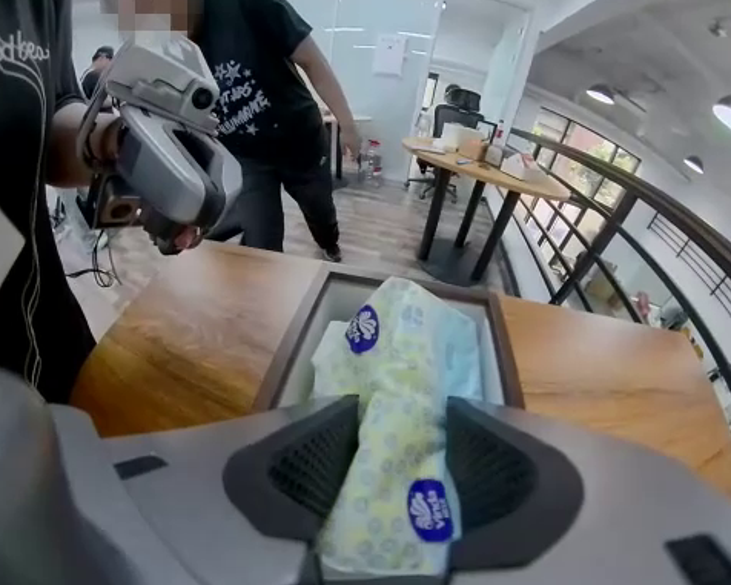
The spot at pixel [366, 200] has a depth from the camera of 254 centimetres.
In this image, the depth of the spot at pixel [349, 260] is roughly 172 centimetres.
The photo places the spot at pixel [436, 237] at a depth of 207 centimetres.
In the real scene, the spot at pixel [366, 200] and the spot at pixel [464, 283] are separated by 154 centimetres, point to point.
Of the two, the spot at pixel [464, 283] and the spot at pixel [223, 329], the one nearest the camera is the spot at pixel [223, 329].
From the lens, the spot at pixel [229, 266] is about 32 centimetres away.
From the lens, the spot at pixel [427, 206] is about 258 centimetres away.
Going straight from the spot at pixel [349, 260] to the spot at pixel [436, 237] covers 90 centimetres.
